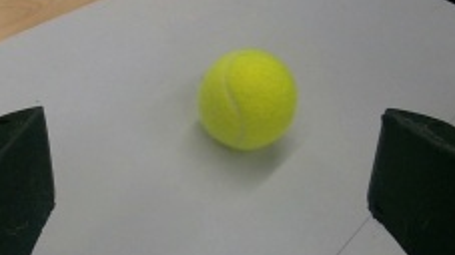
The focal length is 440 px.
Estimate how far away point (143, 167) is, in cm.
29.2
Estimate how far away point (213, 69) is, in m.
0.282
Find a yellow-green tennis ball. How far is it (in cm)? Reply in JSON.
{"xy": [247, 91], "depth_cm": 26.6}
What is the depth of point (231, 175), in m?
0.297
